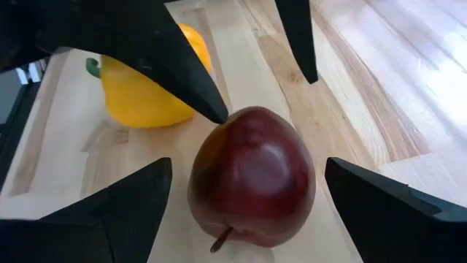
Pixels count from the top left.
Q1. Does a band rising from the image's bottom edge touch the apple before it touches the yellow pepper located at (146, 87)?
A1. Yes.

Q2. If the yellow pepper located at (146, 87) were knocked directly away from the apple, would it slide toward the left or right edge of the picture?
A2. Left.

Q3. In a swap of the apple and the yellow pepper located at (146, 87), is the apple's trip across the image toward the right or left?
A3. Left.

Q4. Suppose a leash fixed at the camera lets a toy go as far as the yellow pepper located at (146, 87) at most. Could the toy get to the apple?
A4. Yes.

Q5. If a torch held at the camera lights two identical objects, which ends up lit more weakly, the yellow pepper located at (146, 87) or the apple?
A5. The yellow pepper.

